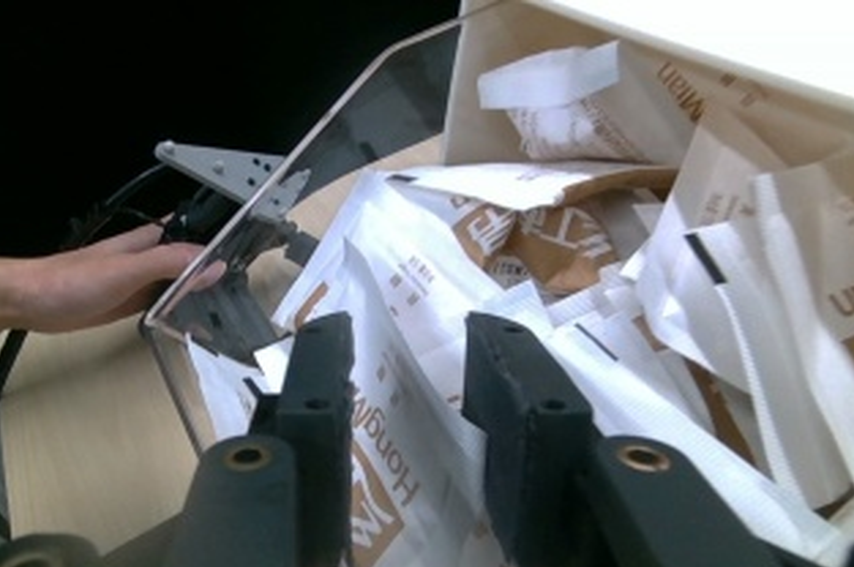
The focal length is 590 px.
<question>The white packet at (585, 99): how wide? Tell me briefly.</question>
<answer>Best guess: 2.4 cm.</answer>
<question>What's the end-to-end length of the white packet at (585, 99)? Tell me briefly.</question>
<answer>Maybe 4.9 cm.</answer>
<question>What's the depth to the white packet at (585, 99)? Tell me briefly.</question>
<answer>About 13.5 cm from the camera.</answer>
